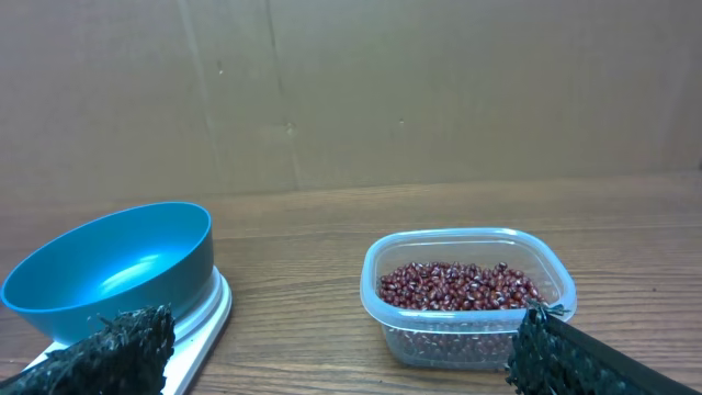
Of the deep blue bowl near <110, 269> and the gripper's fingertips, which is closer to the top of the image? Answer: the deep blue bowl near <110, 269>
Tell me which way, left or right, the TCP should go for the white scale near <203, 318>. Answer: left
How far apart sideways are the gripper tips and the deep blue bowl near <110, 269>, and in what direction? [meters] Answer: left 0.257 m
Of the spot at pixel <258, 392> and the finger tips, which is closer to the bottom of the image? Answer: the spot at pixel <258, 392>
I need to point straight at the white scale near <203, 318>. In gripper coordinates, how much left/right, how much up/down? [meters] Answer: left 0.136 m, then down 0.171 m
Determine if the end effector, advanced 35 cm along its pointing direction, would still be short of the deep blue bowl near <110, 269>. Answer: nope
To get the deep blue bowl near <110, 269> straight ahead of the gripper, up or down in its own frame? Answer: down
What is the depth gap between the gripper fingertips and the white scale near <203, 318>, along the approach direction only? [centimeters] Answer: approx. 18.1 cm
